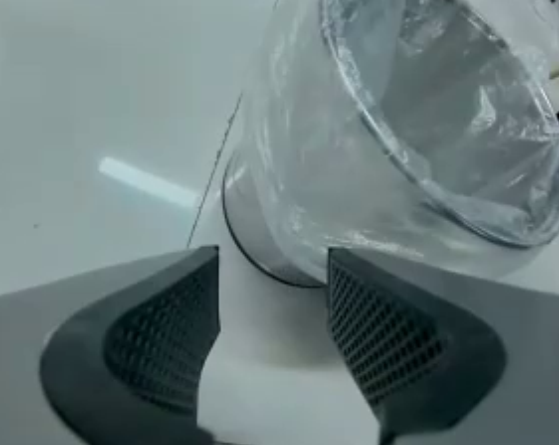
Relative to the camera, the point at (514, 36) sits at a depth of 103.8cm.
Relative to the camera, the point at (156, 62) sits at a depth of 41.5cm.
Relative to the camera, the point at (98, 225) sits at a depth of 35.3cm.
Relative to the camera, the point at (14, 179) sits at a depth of 31.8cm.
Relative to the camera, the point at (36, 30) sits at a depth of 34.4cm.
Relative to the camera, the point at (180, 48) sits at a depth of 43.5cm.
